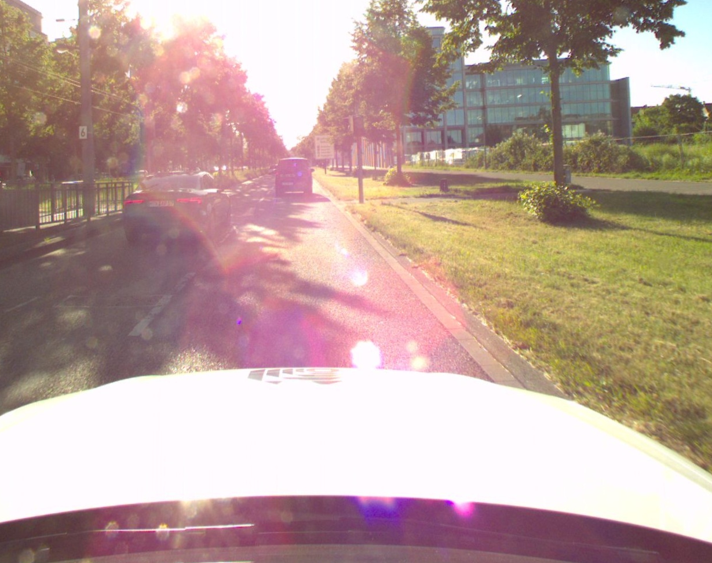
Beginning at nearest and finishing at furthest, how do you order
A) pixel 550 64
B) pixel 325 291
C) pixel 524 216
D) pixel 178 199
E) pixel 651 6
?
pixel 325 291, pixel 178 199, pixel 651 6, pixel 550 64, pixel 524 216

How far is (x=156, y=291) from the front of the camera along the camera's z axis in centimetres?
685

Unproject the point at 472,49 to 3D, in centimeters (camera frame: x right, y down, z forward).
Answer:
(318, -624, 1499)

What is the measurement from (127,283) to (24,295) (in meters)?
1.25

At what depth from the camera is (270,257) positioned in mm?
9260

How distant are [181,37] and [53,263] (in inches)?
627

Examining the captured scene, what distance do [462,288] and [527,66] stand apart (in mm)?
11037

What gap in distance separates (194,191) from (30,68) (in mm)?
25067

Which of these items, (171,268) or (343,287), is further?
(171,268)

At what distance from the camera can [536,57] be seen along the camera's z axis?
519 inches

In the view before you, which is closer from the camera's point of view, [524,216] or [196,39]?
[524,216]

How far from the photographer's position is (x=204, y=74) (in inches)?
788

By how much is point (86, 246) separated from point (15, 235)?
130 centimetres

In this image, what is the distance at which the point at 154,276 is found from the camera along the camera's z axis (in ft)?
25.7

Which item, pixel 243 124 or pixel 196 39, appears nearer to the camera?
pixel 196 39

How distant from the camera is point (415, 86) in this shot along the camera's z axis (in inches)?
1256

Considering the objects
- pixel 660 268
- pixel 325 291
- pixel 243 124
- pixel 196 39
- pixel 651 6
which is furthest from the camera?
pixel 243 124

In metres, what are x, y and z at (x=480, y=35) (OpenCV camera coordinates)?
(3.39, -6.60, 14.87)

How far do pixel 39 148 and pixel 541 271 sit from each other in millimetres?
61404

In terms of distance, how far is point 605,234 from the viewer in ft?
37.8

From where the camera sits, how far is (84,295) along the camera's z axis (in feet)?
22.1

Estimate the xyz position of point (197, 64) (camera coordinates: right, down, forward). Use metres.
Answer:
(-6.09, -8.04, 19.74)

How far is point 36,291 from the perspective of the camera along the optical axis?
6863 millimetres
